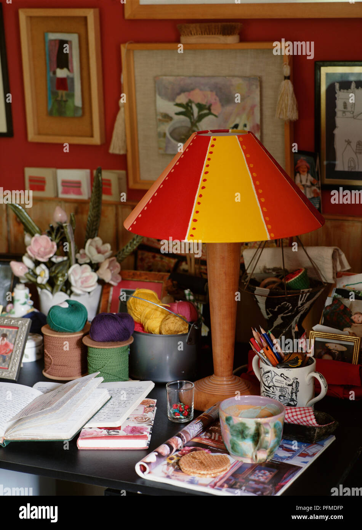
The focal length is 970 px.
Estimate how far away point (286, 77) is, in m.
1.882
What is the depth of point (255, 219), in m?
1.533
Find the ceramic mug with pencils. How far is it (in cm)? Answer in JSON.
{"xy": [290, 383], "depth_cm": 160.3}
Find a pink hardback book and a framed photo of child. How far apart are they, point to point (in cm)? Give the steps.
Pink hardback book: at (122, 432), depth: about 157.2 cm
Framed photo of child: at (62, 74), depth: about 211.0 cm
Gap in the image plane: about 70.2 cm
Depth gap = 211.0 - 157.2 = 53.8 cm
Distance = sqrt(gap in the image plane^2 + depth gap^2) = sqrt(70.2^2 + 53.8^2) = 88.4 cm
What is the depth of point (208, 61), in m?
1.949
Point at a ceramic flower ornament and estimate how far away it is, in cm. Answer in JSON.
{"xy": [65, 256], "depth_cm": 205.2}
